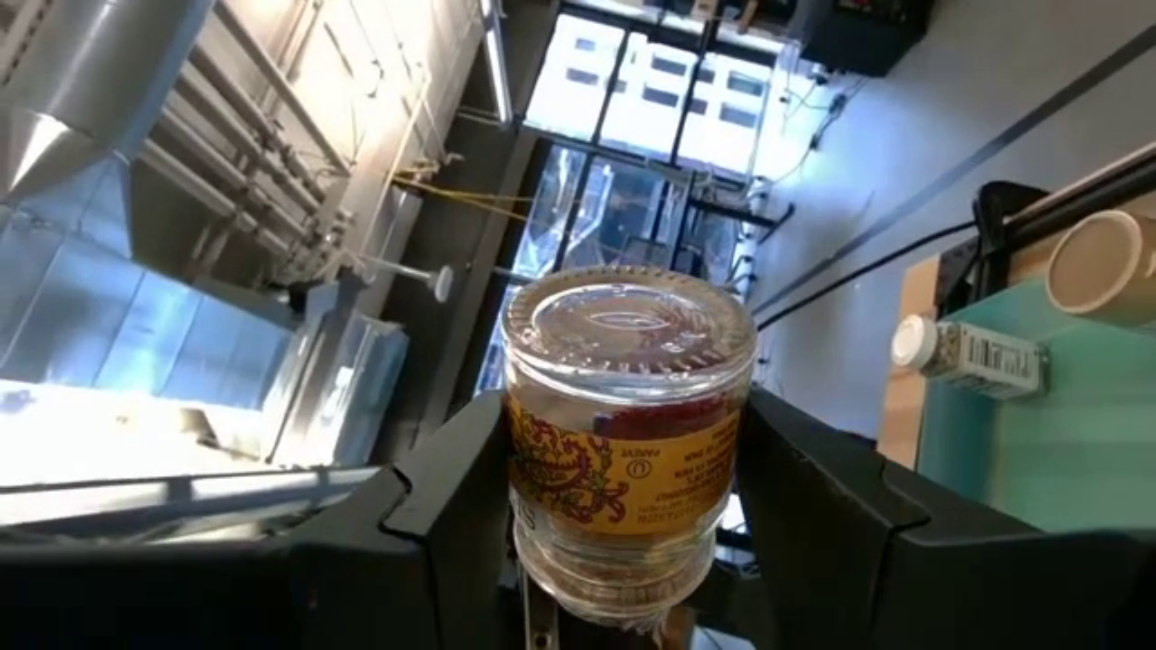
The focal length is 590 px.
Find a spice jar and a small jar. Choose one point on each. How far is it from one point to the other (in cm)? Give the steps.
Spice jar: at (627, 334), depth ≈ 9.5 cm
Small jar: at (981, 360), depth ≈ 46.3 cm
Offset across the image ≈ 31.6 cm
Depth offset = 46.3 − 9.5 = 36.8 cm
Straight-line distance = √(offset across the image² + depth offset²) = √(31.6² + 36.8²) = 48.5 cm
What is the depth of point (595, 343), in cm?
9.2
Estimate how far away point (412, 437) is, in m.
3.823
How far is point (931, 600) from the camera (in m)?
0.055
